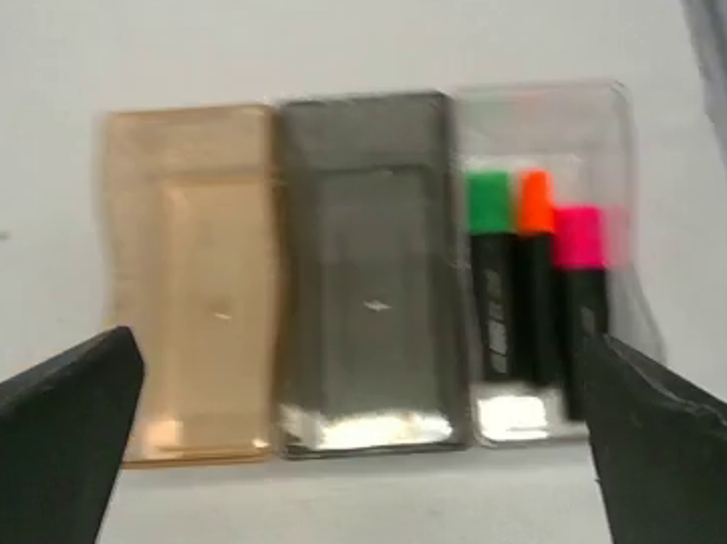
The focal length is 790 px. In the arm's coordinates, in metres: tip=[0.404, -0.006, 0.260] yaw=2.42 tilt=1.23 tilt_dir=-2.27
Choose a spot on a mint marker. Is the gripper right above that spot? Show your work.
Mint marker: at (488, 190)
Going straight down, the gripper lands at: (413, 467)
Offset right in the image ≈ 0.039 m
Offset up in the image ≈ 0.131 m
Image right, in the arm's axes = (cos(yaw), sin(yaw)) = (cos(2.42), sin(2.42)) = (-0.751, 0.661)
Image up, in the arm's axes = (-sin(yaw), cos(yaw)) = (-0.661, -0.751)
Move = offset right · image right + offset up · image up = 0.039 · (-0.751, 0.661) + 0.131 · (-0.661, -0.751) = (-0.116, -0.073) m
New position = tip + move = (0.404, -0.006) + (-0.116, -0.073) = (0.288, -0.079) m
Length of the move = √((-0.116)² + (-0.073)²) = 0.137 m
Lined up (within 0.02 m)? 0.137 ≥ 0.02, so no
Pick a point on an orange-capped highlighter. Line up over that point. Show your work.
Orange-capped highlighter: at (538, 293)
Going straight down, the gripper lands at: (413, 467)
Offset right in the image ≈ 0.060 m
Offset up in the image ≈ 0.077 m
Image right, in the arm's axes = (cos(yaw), sin(yaw)) = (cos(2.42), sin(2.42)) = (-0.751, 0.661)
Image up, in the arm's axes = (-sin(yaw), cos(yaw)) = (-0.661, -0.751)
Move = offset right · image right + offset up · image up = 0.060 · (-0.751, 0.661) + 0.077 · (-0.661, -0.751) = (-0.096, -0.018) m
New position = tip + move = (0.404, -0.006) + (-0.096, -0.018) = (0.308, -0.024) m
Length of the move = √((-0.096)² + (-0.018)²) = 0.098 m
Lined up to begin with (within 0.02 m)? 0.098 ≥ 0.02, so no
